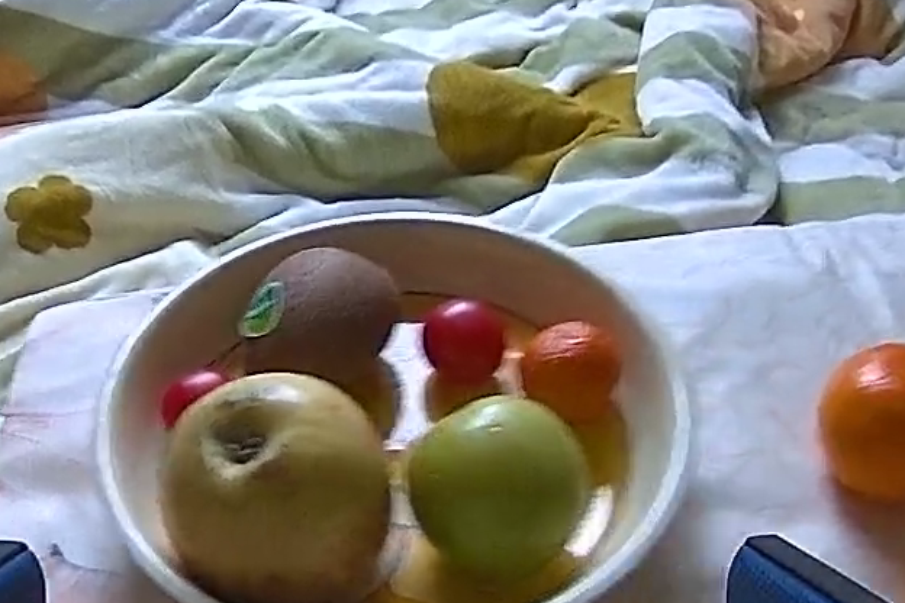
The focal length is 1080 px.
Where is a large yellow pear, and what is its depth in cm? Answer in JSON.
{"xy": [276, 489], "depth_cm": 28.4}
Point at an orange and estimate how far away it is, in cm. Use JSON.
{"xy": [895, 423], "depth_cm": 31.9}
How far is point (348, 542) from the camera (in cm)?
29.1
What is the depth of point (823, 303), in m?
0.411
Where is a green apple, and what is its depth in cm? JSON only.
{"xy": [501, 489], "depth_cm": 29.5}
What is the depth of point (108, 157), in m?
0.767
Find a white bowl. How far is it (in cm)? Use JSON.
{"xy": [653, 452], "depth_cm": 33.3}
